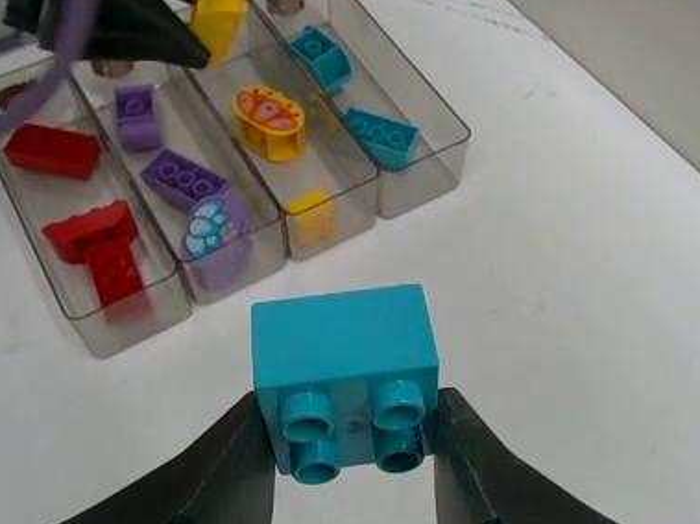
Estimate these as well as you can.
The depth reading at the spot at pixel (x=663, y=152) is 61.6 cm.
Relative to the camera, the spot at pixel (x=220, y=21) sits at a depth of 37.6 cm.
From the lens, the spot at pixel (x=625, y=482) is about 46.2 cm away.
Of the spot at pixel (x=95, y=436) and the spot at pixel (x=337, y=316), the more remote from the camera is the spot at pixel (x=95, y=436).
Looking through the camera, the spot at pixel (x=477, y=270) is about 55.1 cm away.
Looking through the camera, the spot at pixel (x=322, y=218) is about 52.7 cm away.
